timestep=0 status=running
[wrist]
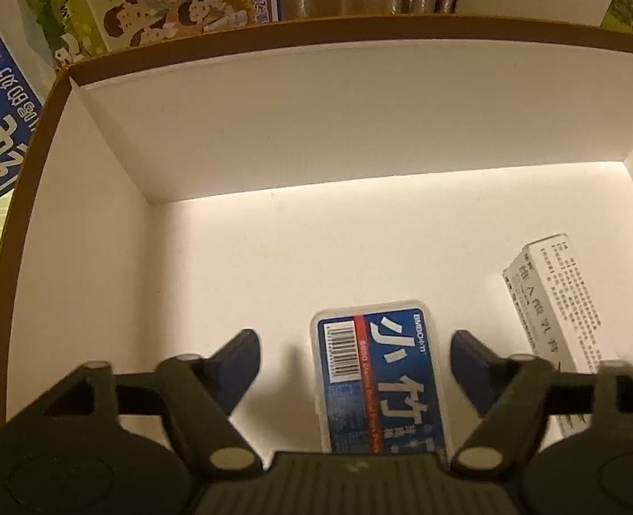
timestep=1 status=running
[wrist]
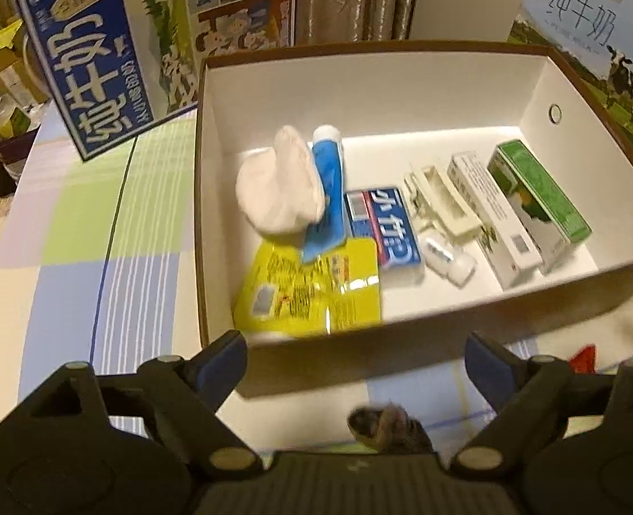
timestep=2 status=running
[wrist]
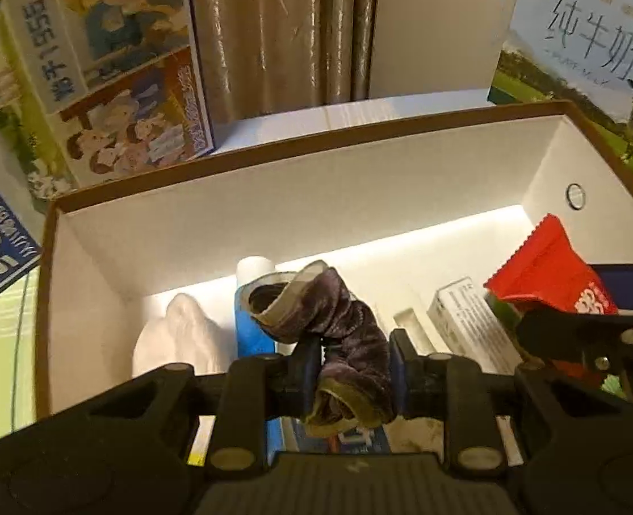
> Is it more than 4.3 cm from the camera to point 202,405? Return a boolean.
true
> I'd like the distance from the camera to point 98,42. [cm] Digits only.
22.7
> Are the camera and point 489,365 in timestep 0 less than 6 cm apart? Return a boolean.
false
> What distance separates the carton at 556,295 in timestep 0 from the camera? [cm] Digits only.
17.7
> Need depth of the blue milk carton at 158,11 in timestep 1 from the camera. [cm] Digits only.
32.4
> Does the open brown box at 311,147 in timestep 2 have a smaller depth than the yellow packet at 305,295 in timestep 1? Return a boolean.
true
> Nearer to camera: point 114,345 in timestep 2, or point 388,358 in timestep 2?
point 388,358 in timestep 2
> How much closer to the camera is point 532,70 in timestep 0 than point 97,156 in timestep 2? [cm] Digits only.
12.1
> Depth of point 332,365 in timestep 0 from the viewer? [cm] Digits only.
17.8
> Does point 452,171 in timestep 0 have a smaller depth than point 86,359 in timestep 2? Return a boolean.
false
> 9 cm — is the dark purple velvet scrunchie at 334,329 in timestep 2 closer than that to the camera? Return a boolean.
false
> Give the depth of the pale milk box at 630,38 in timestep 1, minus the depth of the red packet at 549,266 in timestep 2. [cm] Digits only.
20.8
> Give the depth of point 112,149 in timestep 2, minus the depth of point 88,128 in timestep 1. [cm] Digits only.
-8.0
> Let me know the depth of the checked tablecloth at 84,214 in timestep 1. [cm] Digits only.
37.3
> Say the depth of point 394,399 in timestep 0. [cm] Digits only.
16.9
